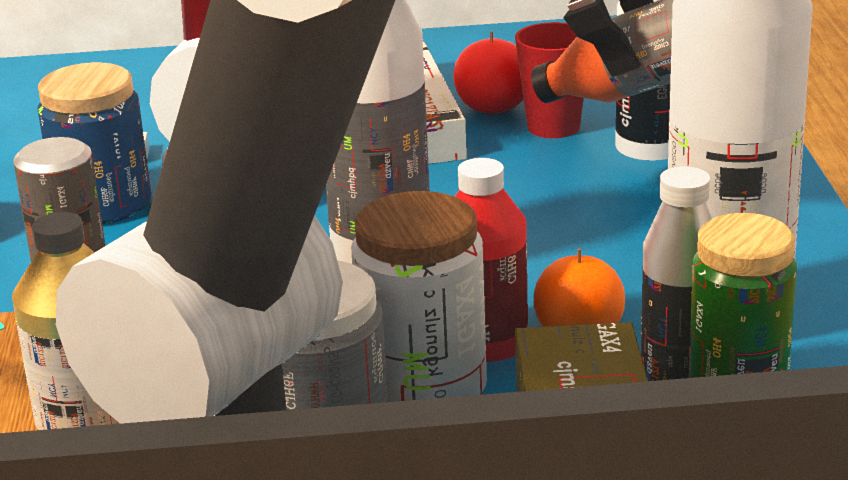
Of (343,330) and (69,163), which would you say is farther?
(69,163)

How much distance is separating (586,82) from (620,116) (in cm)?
17.0

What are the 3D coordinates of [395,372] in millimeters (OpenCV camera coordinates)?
(-18, 84, 1073)

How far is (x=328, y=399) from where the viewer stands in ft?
3.283

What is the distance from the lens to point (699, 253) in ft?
3.223

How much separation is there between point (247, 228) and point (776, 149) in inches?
17.45

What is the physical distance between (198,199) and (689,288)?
39.0 cm

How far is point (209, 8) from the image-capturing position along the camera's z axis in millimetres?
724

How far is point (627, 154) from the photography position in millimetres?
1424

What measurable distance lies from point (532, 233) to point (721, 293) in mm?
352

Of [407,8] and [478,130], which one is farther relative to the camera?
[478,130]

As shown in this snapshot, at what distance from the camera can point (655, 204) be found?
1.345 m

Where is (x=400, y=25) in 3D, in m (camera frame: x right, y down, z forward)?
(-0.016, -0.148, 1.161)

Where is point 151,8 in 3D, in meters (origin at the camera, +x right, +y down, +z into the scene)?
(-0.271, -0.230, 1.675)

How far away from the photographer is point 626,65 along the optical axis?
122.4cm

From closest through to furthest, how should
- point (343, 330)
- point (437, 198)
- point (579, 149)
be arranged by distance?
point (343, 330), point (437, 198), point (579, 149)

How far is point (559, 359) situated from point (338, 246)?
0.288 meters

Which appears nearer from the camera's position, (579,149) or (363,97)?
(363,97)

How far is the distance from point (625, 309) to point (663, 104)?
0.833ft

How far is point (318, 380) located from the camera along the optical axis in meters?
0.993

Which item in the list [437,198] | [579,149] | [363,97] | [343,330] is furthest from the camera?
[579,149]

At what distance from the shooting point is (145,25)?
1.683m

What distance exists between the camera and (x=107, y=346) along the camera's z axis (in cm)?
82.0
